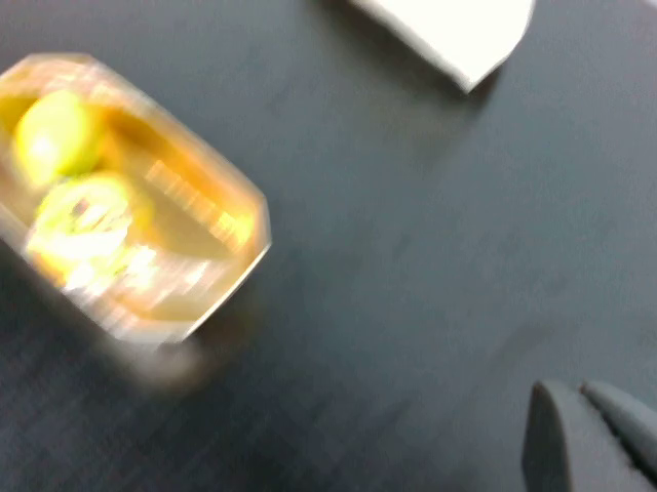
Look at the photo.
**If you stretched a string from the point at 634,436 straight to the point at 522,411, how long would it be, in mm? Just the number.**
254

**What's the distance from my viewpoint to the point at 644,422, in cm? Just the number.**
9.7

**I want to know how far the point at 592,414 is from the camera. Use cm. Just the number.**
9.9

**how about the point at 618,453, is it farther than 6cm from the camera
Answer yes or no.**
Yes

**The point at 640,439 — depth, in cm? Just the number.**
9.3

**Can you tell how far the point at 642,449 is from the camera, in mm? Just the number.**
90

